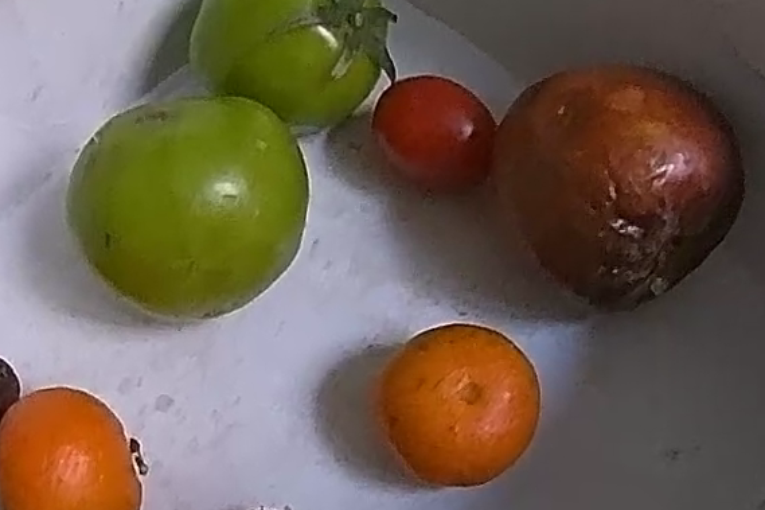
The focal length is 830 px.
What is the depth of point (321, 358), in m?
0.23
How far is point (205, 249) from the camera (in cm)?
19.7
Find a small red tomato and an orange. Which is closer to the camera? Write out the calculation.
Small red tomato: pixel (433, 124), depth ~ 22.7 cm
Orange: pixel (455, 390), depth ~ 19.6 cm
Comparison: 19.6 < 22.7
Closer to the camera: orange
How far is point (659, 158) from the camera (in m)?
0.18
